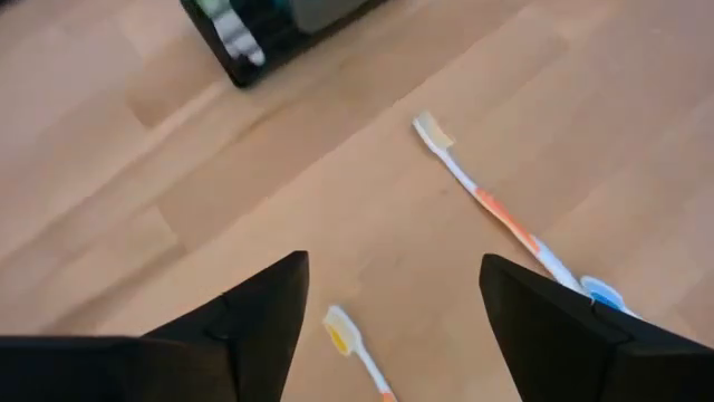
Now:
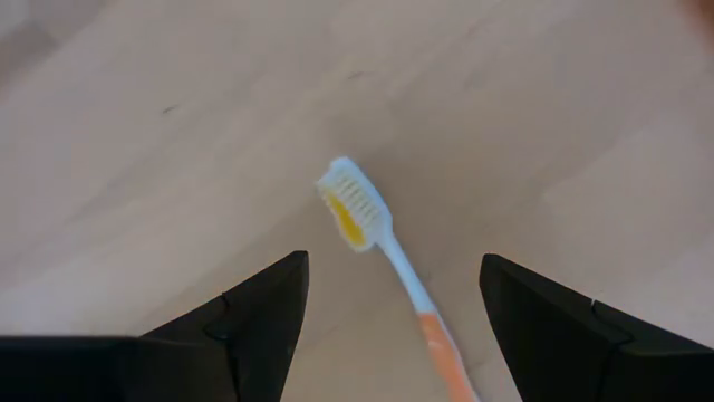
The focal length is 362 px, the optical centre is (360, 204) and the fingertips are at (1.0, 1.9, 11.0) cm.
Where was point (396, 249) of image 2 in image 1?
[365, 354]
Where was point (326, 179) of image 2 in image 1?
[326, 315]
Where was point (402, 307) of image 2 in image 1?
[370, 390]
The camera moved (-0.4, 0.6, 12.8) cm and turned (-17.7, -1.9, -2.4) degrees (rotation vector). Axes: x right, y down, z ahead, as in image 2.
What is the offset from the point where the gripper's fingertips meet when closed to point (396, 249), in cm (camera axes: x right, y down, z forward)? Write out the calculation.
In image 1: (365, 354)
Lens distortion: small
With the camera's turn undone = (365, 354) rotated by (17.7, 1.9, 2.4) degrees = (373, 235)
Disparity in x = 373 − 396 = -23 px
Pixels from centre = 373 − 360 = 13 px
Depth = (focal length × move right − pixels from centre × move ahead) ÷ disparity = (362 × (-0.4) − 13 × 12.8) ÷ (-23) = (-144.8 − 166.4) ÷ (-23) = -311.2 ÷ (-23) = 13.5 cm
Right of the camera = (x − centre x) × depth ÷ focal length = (396 − 360) × 13.5 ÷ 362 = 1.3 cm
Down from the camera = (y − centre y) × depth ÷ focal length = (249 − 204) × 13.5 ÷ 362 = 1.7 cm
From the fingertips = (right, down, depth) − fingertips = (1.3, 1.7, 13.5) − (1.0, 1.9, 11.0) = (0.3, -0.2, 2.5) cm
Between the fingers? no
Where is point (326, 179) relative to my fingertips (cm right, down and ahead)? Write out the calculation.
In image 1: (326, 315)
Lens distortion: small
With the camera's turn undone = (326, 315) rotated by (17.7, 1.9, 2.4) degrees = (337, 199)
Disparity in y = 199 − 179 = 20 px
Pixels from centre = 199 − 204 = -5 px
Depth = (focal length × move down − pixels from centre × move ahead) ÷ disparity = (362 × 0.6 − (-5) × 12.8) ÷ 20 = (217.2 − (-64)) ÷ 20 = 281.2 ÷ 20 = 14.1 cm
Right of the camera = (x − centre x) × depth ÷ focal length = (326 − 360) × 14.1 ÷ 362 = -1.3 cm
Down from the camera = (y − centre y) × depth ÷ focal length = (179 − 204) × 14.1 ÷ 362 = -1.0 cm
From the fingertips = (right, down, depth) − fingertips = (-1.3, -1.0, 14.1) − (1.0, 1.9, 11.0) = (-2.3, -2.9, 3.1) cm
Between the fingers? no
